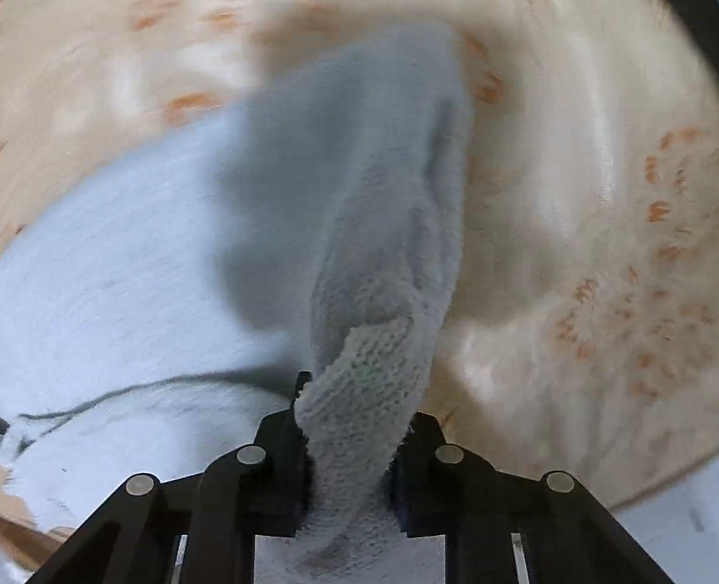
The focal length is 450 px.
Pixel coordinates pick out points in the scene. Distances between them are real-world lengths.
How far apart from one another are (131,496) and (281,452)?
0.029 meters

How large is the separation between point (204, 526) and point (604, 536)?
2.42 inches

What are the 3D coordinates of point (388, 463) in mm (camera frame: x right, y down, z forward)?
(5, 32, 80)

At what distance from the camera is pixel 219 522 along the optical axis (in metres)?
0.058

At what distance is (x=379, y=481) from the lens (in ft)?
0.263

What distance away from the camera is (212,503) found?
0.062 meters

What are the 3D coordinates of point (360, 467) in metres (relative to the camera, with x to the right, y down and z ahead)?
(0.000, 0.032, 0.078)

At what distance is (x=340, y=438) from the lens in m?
0.078

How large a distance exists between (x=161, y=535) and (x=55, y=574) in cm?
1.9

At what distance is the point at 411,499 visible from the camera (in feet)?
0.226

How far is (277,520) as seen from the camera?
0.220ft

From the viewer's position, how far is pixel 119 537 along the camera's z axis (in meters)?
0.053

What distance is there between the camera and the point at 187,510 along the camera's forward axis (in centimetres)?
6.4
